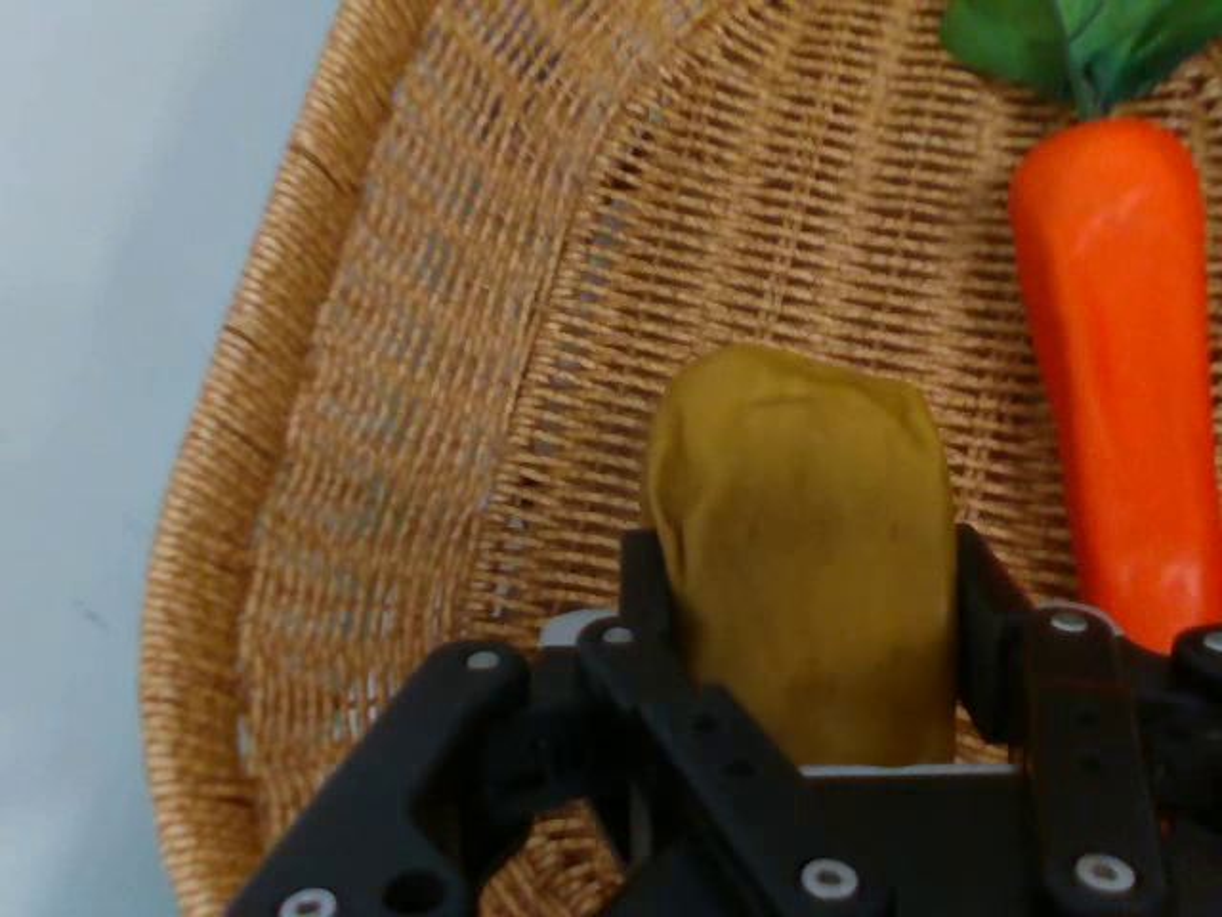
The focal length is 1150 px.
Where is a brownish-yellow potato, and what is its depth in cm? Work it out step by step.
Pixel: (802, 554)
Opposite edges: (665, 554), (955, 554)
Apparent size = 955 - 665 = 290 px
Physical size: about 4.3 cm
Distance from the camera = focal length * physical size / apparent size = 1150 * 4.3 / 290 = 17.1 cm
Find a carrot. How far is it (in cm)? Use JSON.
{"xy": [1117, 383], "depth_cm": 23.6}
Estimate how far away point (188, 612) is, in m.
0.24
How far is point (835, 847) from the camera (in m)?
0.10
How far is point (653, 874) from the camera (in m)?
0.11
